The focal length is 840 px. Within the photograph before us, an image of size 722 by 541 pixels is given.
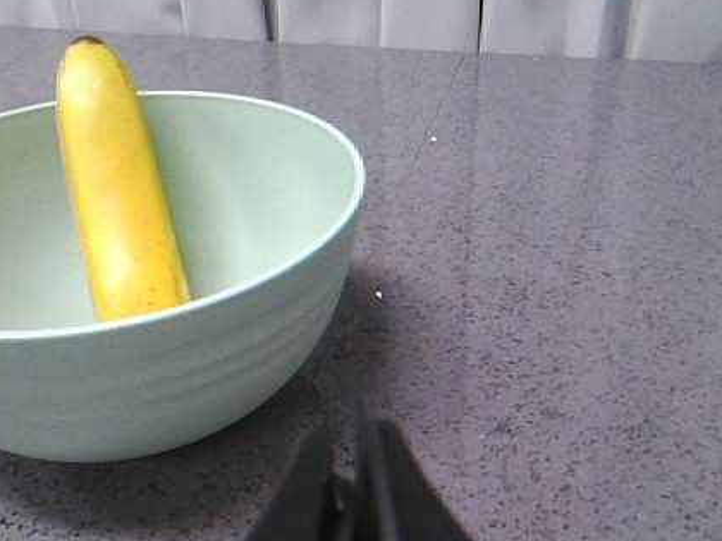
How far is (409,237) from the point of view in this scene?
474mm

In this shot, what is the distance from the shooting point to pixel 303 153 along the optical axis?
0.375m

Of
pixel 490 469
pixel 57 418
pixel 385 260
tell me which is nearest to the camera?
pixel 57 418

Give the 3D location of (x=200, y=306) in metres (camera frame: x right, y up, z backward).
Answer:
(-0.047, -0.010, -0.244)

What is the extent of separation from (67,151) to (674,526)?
28.2 centimetres

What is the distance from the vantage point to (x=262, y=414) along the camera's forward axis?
0.350 metres

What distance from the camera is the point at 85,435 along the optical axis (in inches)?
10.64

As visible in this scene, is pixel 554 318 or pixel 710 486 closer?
pixel 710 486

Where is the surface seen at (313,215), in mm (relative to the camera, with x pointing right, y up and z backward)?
(-21, 24, -371)

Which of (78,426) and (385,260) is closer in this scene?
(78,426)

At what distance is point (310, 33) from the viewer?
787 mm

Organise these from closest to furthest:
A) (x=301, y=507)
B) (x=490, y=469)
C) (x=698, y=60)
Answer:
(x=301, y=507)
(x=490, y=469)
(x=698, y=60)

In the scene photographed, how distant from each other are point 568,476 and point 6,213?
26.8 centimetres

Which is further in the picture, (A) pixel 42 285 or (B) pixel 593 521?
(A) pixel 42 285

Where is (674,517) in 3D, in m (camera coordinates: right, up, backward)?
(0.108, -0.086, -0.300)

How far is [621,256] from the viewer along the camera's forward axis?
1.479ft

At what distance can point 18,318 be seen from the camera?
1.234 ft

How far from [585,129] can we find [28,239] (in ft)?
1.264

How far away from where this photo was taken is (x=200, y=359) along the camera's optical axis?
258mm

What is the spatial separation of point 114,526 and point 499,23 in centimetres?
57.0

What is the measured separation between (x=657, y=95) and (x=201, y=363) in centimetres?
50.5

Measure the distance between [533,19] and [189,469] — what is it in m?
0.541

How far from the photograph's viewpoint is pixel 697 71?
2.283 ft
